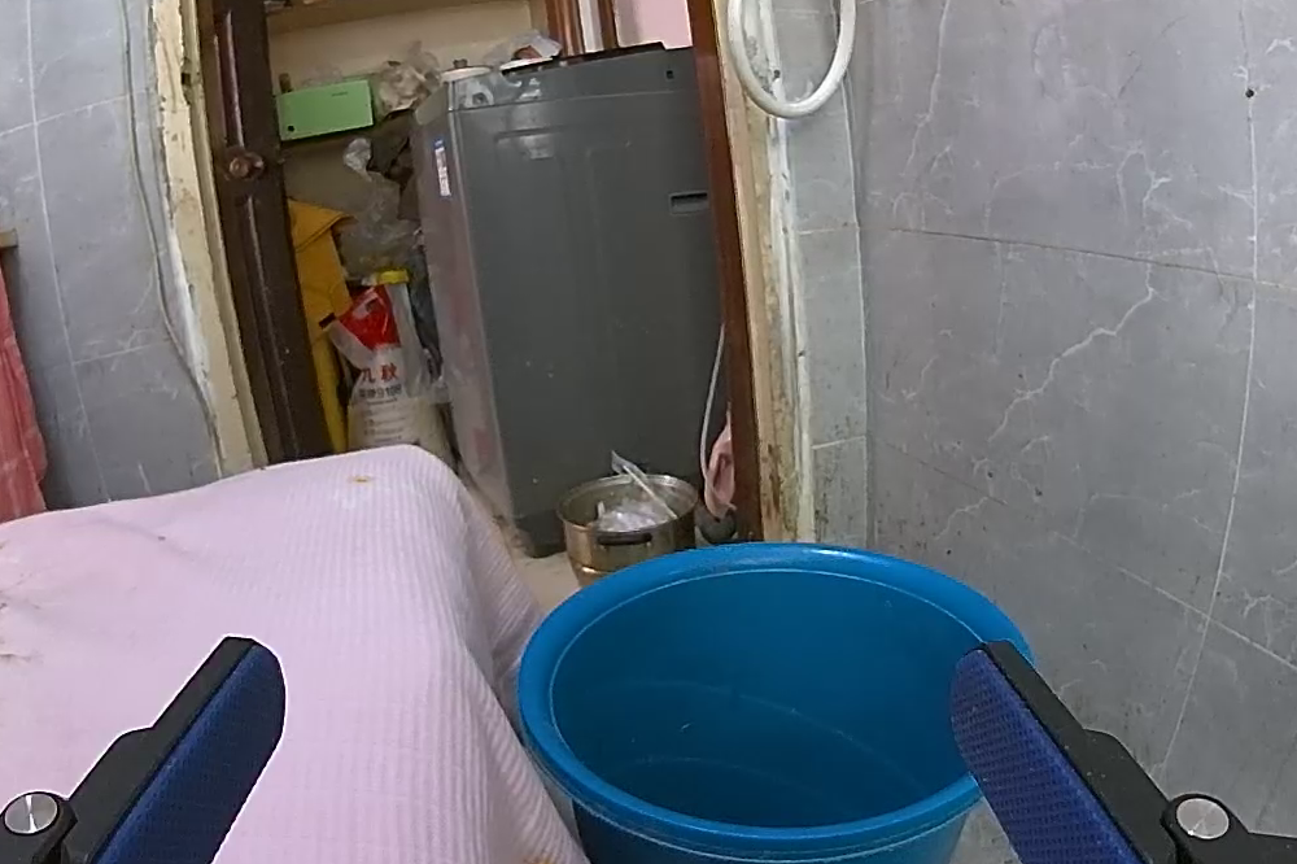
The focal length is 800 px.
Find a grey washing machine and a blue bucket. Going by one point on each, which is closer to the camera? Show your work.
Grey washing machine: at (567, 228), depth: about 130.7 cm
Blue bucket: at (741, 721), depth: about 52.3 cm
Depths: 52.3 < 130.7
Closer: blue bucket
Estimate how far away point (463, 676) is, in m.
0.274
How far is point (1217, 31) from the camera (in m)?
0.425
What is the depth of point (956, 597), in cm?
43.7
